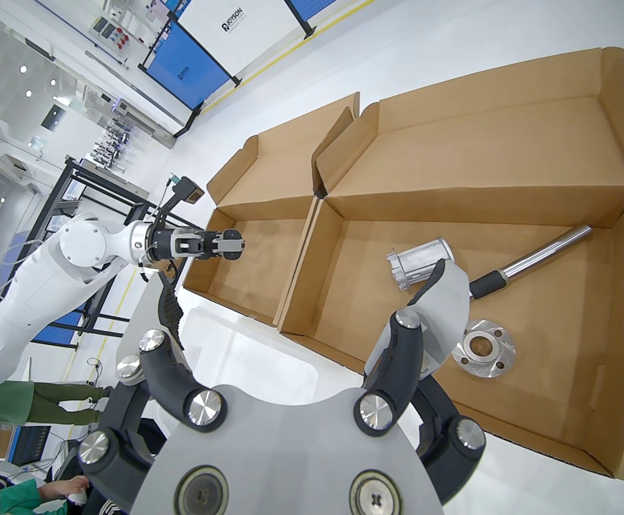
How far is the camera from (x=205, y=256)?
1.345 ft

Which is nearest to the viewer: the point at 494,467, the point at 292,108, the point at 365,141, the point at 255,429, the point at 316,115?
the point at 255,429

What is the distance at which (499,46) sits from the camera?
1034mm

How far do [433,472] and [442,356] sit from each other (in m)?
0.033

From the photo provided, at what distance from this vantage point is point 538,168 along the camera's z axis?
0.673ft

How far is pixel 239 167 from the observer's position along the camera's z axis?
627mm

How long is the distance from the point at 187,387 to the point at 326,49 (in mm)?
2790

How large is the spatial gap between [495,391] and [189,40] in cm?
413.9

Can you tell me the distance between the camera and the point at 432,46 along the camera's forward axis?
1308mm

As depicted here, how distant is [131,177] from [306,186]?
5.082 meters

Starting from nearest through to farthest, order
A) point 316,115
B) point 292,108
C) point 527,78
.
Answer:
1. point 527,78
2. point 316,115
3. point 292,108

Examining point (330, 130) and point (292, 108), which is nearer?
point (330, 130)

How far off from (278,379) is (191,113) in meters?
4.672

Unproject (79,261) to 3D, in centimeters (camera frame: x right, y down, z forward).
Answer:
(-35.8, 1.9, 36.8)

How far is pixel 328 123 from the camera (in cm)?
49.0

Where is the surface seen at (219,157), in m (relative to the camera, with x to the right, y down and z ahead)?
(-0.910, -1.027, 2.612)

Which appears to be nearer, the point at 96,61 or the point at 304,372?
the point at 304,372

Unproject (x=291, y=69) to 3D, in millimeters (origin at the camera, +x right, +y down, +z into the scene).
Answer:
(-88, -1878, 2367)

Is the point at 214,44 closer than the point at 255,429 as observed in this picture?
No

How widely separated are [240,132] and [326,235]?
8.493ft

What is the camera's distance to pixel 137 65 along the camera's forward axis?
3137 millimetres

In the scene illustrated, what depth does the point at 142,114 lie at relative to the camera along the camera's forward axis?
3583 mm

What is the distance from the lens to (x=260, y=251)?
517 mm
